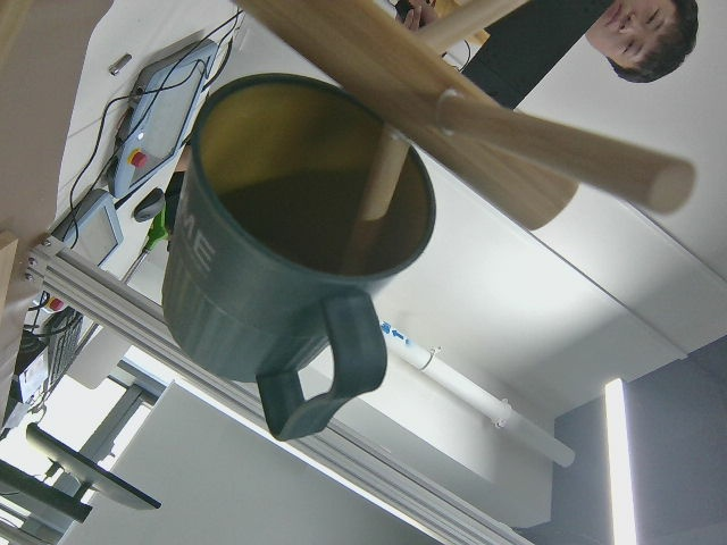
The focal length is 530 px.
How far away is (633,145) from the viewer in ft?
0.30

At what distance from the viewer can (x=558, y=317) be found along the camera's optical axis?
9.672 feet

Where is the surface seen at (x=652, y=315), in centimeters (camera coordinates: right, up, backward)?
(151.9, -20.8, -278.0)

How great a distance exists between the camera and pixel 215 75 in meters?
1.14

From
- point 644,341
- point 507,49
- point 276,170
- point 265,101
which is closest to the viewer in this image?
point 265,101

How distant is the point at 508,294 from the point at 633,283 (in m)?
0.62

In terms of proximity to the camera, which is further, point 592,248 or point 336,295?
point 592,248

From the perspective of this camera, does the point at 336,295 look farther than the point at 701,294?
No

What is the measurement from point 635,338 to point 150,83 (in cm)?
283.7

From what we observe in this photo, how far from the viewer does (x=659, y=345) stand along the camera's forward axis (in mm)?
2892

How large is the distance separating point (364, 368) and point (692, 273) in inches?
114.21

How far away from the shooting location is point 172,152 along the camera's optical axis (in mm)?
1154

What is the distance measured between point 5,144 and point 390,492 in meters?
0.58

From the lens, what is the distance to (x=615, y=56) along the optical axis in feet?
4.13

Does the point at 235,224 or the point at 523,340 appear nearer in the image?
the point at 235,224

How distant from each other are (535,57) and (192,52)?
59.2 cm

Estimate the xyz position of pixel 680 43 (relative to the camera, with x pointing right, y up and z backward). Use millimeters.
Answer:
(712, 522, -1181)

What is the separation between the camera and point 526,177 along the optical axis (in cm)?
15.8

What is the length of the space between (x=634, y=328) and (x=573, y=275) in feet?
1.61

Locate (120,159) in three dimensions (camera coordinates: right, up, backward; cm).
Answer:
(-42.3, 20.2, -91.9)

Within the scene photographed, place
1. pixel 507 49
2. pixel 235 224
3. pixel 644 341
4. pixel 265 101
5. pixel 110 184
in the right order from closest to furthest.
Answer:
pixel 235 224
pixel 265 101
pixel 507 49
pixel 110 184
pixel 644 341

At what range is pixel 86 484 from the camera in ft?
4.08

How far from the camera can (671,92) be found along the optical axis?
2105 mm
